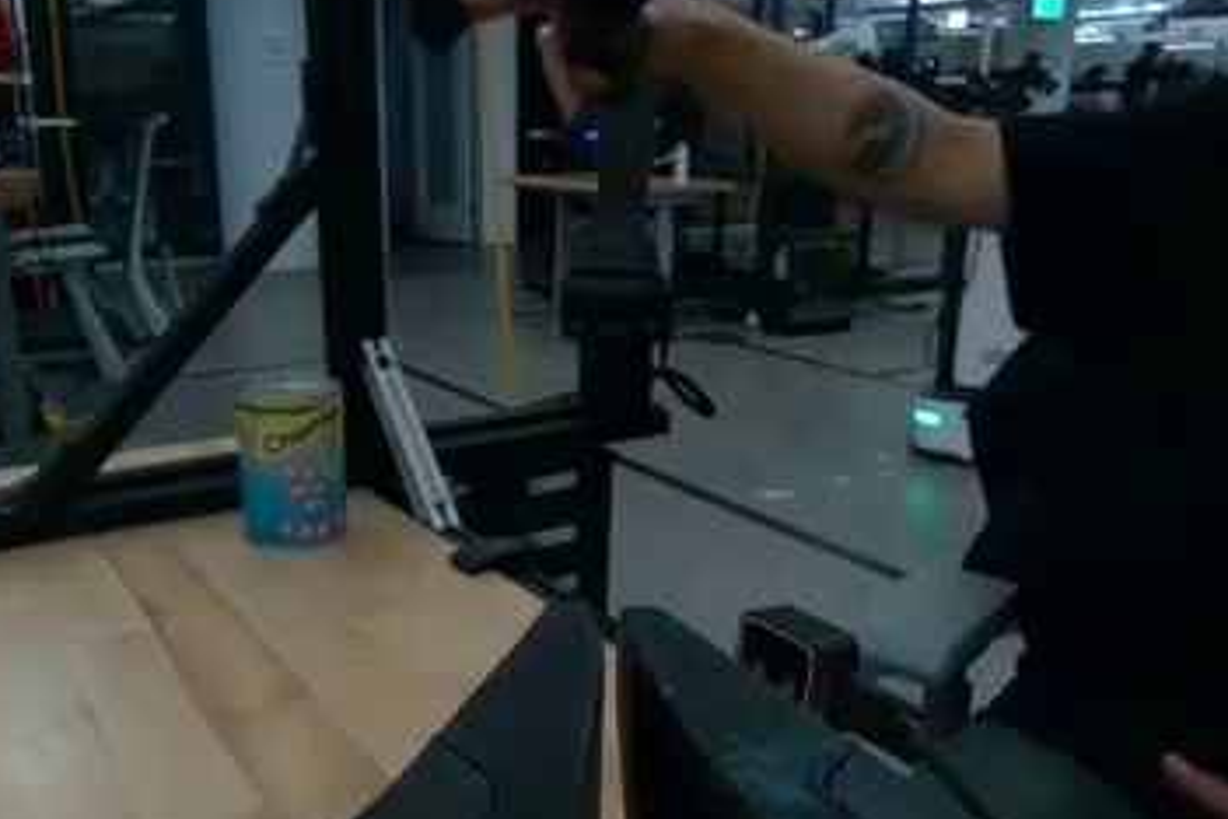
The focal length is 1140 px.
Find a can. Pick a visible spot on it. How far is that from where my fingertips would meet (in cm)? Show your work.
Where the fingertips would meet: pixel (628, 671), depth ≈ 11.0 cm
Can: pixel (285, 407), depth ≈ 68.3 cm
Forward = object depth − fingertip depth = 68.3 − 11.0 = 57.3 cm
Right of the fingertips ≈ -15.4 cm
Down from the fingertips ≈ -5.8 cm
Total distance = √(forward² + right² + down²) = √(57.3² + (-15.4)² + (-5.8)²) = 59.6 cm
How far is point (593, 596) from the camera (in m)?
0.916
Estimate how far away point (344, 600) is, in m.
0.629
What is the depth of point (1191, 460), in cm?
57.1
